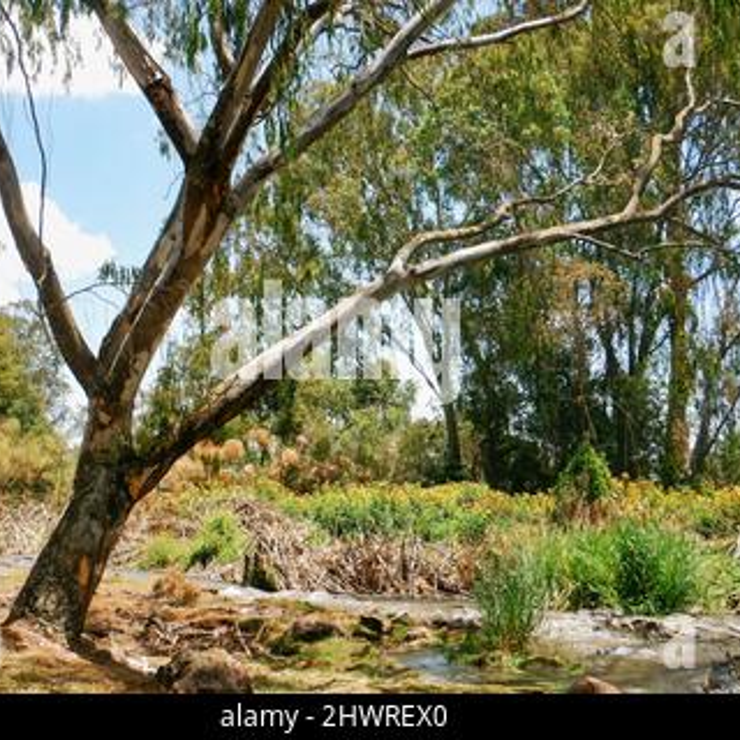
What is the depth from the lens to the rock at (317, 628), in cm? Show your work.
Opposite edges: (287, 632), (339, 627)
Actual span parallel to the image plane ≈ 34.0 cm
Span in pixels = √((339 − 287)² + (632 − 627)²) = 52 px
Focal length ≈ 1160 px
Distance = focal length × actual span ÷ span in pixels = 1160 × 34.0 ÷ 52 = 758.5 cm
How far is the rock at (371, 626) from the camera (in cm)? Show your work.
Opposite edges: (355, 628), (388, 628)
Actual span parallel to the image plane ≈ 22.6 cm
Span in pixels = 388 − 355 = 33 px
Distance = focal length × actual span ÷ span in pixels = 1160 × 22.6 ÷ 33 = 794.4 cm
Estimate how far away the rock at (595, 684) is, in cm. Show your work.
Opposite edges: (568, 689), (622, 692)
Actual span parallel to the image plane ≈ 23.2 cm
Span in pixels = √((622 − 568)² + (692 − 689)²) = 54 px
Distance = focal length × actual span ÷ span in pixels = 1160 × 23.2 ÷ 54 = 498.4 cm
